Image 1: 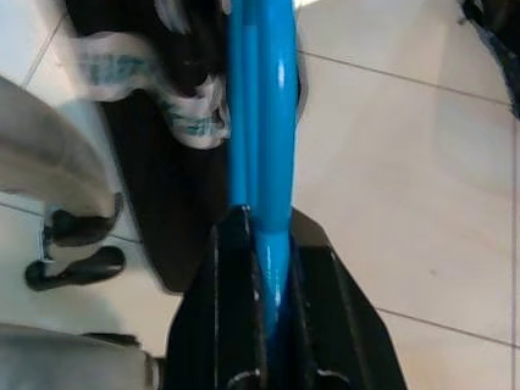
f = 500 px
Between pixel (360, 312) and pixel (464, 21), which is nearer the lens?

Pixel (360, 312).

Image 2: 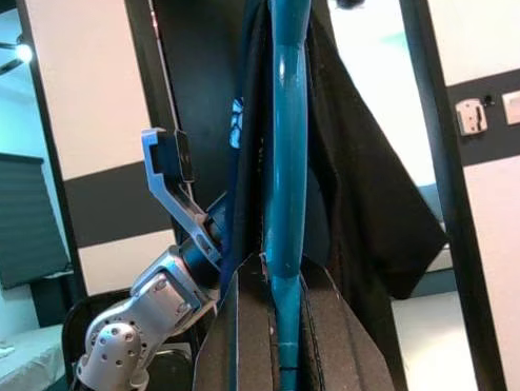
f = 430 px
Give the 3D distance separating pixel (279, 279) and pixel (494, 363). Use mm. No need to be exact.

~1233 mm.

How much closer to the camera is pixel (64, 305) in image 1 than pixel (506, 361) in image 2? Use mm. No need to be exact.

207 mm.

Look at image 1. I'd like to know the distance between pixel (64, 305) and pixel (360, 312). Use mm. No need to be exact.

~891 mm.

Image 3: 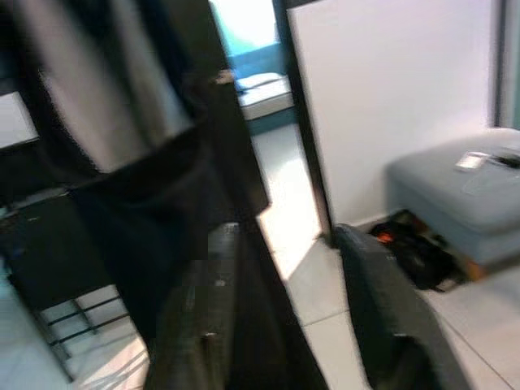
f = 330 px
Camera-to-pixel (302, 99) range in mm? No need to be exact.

~1186 mm.

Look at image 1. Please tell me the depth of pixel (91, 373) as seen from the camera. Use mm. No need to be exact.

~421 mm.

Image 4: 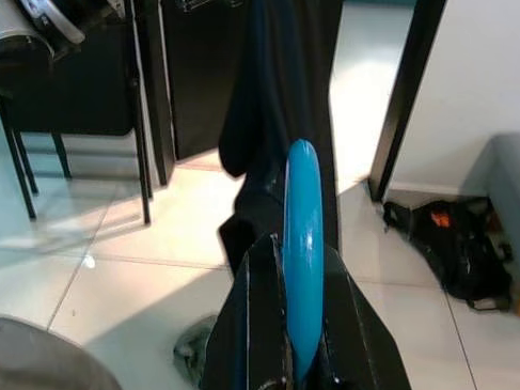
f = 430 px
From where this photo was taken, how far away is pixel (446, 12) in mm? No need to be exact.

~1090 mm.

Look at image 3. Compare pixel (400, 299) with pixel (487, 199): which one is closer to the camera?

Pixel (400, 299).

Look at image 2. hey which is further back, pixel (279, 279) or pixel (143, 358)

Pixel (143, 358).

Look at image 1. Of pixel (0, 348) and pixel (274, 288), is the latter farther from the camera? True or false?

False.

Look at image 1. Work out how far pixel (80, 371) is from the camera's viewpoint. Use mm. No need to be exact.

~405 mm.

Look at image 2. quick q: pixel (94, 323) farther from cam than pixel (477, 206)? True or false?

False.

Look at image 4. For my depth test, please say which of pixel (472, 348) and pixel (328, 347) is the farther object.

Pixel (472, 348).

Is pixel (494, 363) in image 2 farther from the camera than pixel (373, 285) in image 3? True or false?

True.

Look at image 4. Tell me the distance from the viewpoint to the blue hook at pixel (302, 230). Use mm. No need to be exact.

~73 mm.

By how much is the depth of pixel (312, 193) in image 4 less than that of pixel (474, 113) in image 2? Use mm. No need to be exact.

1016 mm.

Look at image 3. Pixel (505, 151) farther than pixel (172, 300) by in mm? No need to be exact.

~1008 mm.

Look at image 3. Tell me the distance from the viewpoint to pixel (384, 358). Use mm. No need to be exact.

~68 mm.

